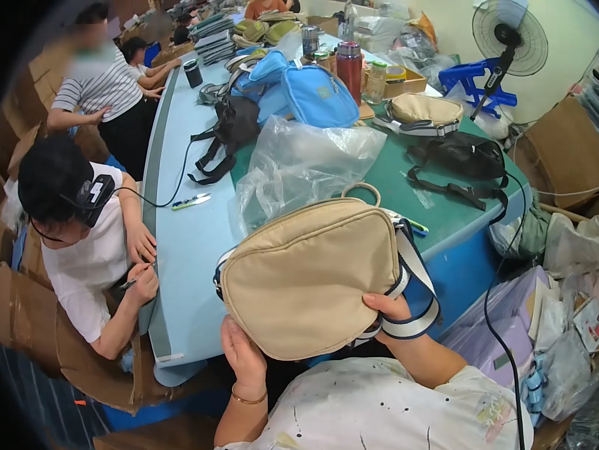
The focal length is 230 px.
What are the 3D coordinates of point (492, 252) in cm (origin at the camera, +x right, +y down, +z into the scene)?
(127.4, 16.9, 112.1)

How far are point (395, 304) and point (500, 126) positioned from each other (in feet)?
5.431

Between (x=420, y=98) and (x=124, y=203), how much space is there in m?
0.992

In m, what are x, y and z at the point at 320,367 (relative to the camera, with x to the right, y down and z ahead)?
(0.039, 0.314, 0.434)

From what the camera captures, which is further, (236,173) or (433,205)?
(236,173)

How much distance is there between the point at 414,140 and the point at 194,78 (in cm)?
110.8

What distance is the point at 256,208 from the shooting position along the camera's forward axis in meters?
0.532

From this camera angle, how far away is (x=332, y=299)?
0.274m

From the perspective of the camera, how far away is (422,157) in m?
0.530

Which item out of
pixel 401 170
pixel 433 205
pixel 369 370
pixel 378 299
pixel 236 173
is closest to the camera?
pixel 378 299

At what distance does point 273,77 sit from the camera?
0.612 m

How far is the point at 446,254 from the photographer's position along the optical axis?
111.8 cm

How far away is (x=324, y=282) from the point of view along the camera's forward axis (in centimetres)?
27.0

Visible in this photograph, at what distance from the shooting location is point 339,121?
56.1 cm

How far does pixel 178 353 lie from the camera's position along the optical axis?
381 millimetres

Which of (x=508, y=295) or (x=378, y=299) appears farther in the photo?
(x=508, y=295)

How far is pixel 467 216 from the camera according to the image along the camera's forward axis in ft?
1.507

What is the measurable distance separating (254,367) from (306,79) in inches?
25.41

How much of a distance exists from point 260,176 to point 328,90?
299 millimetres

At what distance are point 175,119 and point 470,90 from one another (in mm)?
1839

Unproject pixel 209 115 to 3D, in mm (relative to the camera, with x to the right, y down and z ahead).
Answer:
(-361, -424, 772)

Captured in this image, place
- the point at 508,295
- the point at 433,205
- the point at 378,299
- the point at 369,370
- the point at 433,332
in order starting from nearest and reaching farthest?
1. the point at 378,299
2. the point at 369,370
3. the point at 433,205
4. the point at 508,295
5. the point at 433,332

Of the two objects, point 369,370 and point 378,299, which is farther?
point 369,370
